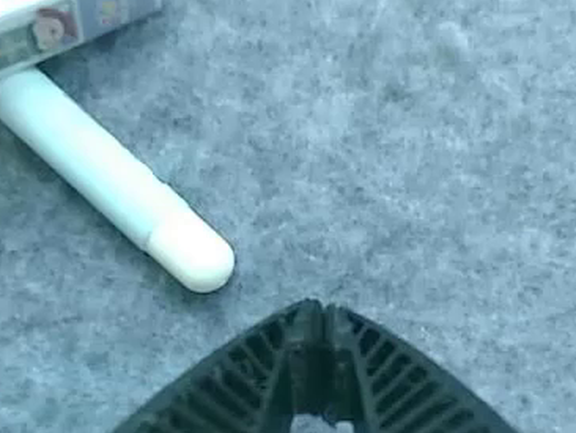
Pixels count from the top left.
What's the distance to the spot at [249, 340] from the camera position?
116 millimetres.
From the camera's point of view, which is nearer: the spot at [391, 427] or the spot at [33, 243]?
The spot at [391, 427].
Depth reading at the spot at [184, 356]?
139 millimetres.
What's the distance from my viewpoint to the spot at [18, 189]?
146 millimetres.
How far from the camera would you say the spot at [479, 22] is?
141 millimetres.
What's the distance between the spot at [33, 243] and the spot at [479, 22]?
98 millimetres.
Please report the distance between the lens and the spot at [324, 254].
138 millimetres.
